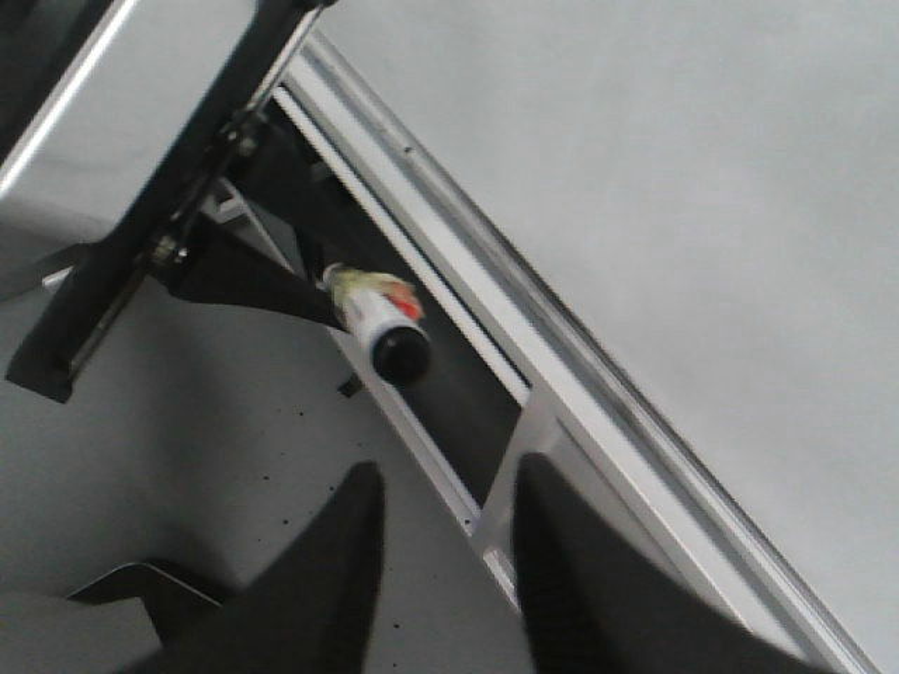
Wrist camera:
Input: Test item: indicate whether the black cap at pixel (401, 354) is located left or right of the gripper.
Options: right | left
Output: left
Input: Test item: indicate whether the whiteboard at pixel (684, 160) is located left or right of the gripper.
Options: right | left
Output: right
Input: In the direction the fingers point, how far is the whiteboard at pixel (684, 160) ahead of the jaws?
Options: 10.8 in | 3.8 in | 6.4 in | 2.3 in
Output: 3.8 in
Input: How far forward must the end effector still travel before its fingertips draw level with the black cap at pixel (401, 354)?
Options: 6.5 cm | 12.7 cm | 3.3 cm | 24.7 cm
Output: 6.5 cm
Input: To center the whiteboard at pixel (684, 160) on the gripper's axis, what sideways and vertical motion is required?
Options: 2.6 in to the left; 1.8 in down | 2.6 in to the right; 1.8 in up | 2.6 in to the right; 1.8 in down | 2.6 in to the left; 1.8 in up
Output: 2.6 in to the right; 1.8 in up
